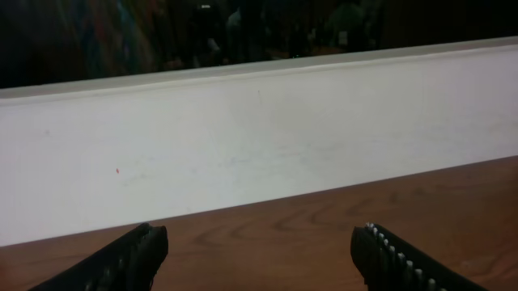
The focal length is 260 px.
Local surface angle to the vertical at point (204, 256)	90°
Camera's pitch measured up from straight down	62°
